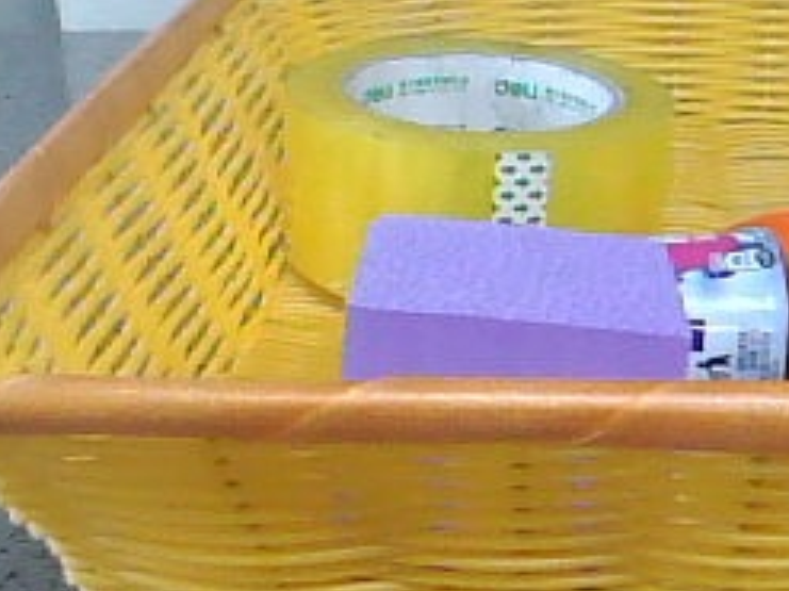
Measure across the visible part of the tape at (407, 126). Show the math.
Real size: about 10.8 cm
Opposite edges: (285, 182), (668, 106)
Size in pixels = sqrt((668 - 285)^2 + (182 - 106)^2) = 390 px
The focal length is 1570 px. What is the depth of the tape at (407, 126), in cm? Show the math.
Distance from the camera = focal length * real size / size in pixels = 1570 * 10.8 / 390 = 43.5 cm
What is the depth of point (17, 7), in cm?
75.7
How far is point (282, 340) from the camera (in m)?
0.412
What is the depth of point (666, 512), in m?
0.247
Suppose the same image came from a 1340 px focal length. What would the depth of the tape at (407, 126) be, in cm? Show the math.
Distance from the camera = focal length * real size / size in pixels = 1340 * 10.8 / 390 = 37.1 cm
